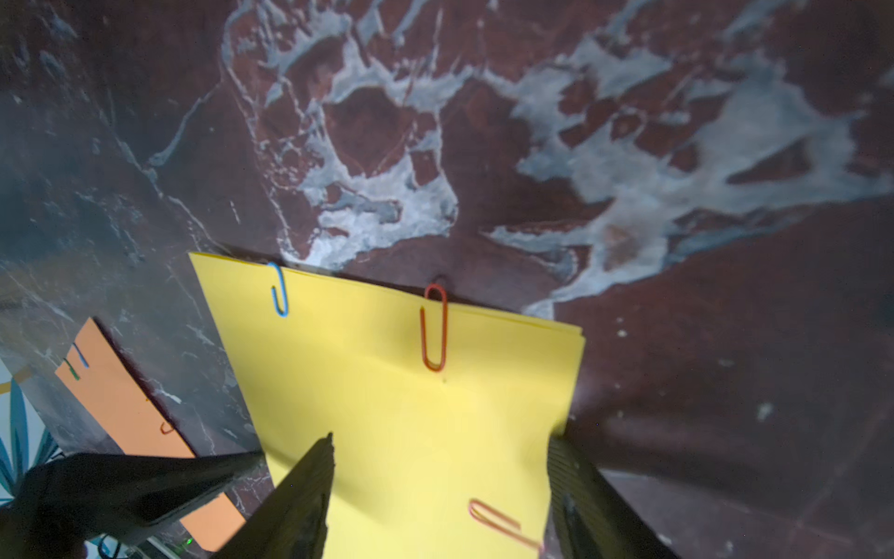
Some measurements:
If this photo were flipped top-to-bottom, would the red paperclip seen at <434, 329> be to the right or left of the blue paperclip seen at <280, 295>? right
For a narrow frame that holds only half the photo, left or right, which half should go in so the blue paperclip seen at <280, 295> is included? left
